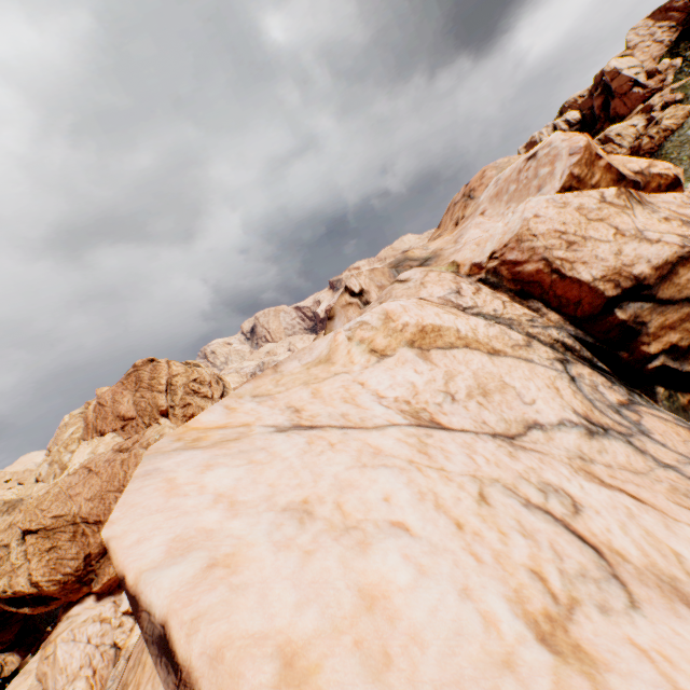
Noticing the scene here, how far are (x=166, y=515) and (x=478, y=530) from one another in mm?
3357

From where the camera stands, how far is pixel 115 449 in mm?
52188

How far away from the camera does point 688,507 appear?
5.85m

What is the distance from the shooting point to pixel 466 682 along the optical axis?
2348mm

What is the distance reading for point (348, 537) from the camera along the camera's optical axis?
129 inches

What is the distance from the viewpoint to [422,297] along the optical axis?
1277cm

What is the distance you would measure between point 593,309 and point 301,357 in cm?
972

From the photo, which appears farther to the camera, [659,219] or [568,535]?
[659,219]

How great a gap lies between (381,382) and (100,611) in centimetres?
5728

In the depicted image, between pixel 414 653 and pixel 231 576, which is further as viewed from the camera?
pixel 231 576

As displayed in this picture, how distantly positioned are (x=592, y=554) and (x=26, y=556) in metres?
60.4

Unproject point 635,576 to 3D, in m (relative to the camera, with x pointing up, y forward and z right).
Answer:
(-2.66, 3.97, 3.34)

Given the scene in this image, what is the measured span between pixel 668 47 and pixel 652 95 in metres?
9.27

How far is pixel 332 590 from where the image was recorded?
107 inches

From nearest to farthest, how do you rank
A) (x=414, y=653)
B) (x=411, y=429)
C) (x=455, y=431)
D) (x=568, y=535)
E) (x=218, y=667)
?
(x=218, y=667), (x=414, y=653), (x=568, y=535), (x=411, y=429), (x=455, y=431)

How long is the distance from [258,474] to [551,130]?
92.8 m

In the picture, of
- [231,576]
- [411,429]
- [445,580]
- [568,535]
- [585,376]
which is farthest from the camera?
[585,376]

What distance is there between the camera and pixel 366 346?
346 inches

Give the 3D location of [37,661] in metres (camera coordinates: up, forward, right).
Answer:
(-37.32, 40.69, -36.30)

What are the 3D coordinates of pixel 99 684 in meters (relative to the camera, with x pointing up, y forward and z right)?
(-38.15, 38.81, -27.59)

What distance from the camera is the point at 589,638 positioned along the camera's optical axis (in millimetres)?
2990

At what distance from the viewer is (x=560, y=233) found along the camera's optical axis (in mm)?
11773

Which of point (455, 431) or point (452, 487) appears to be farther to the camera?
point (455, 431)
